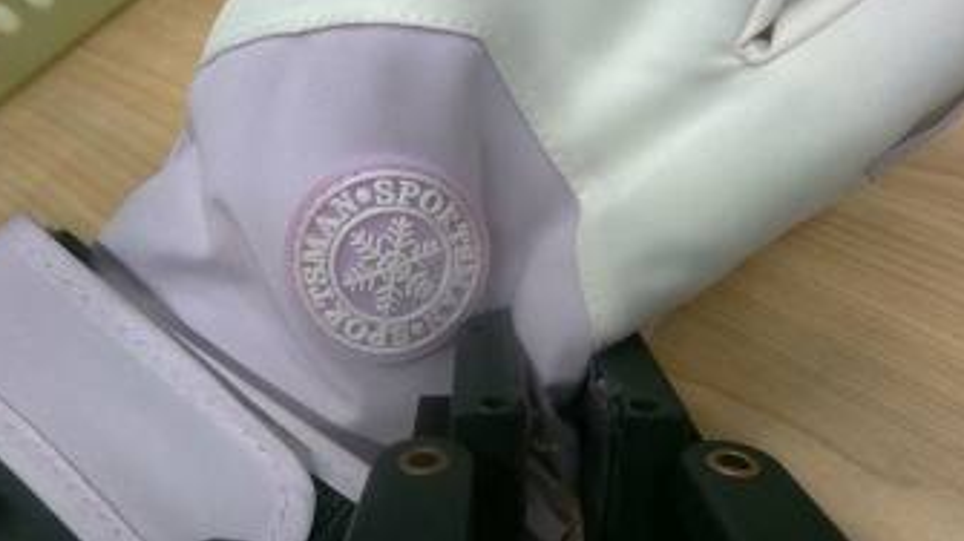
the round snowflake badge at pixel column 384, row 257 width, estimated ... 2.7 centimetres
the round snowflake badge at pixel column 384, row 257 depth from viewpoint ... 8.9 centimetres
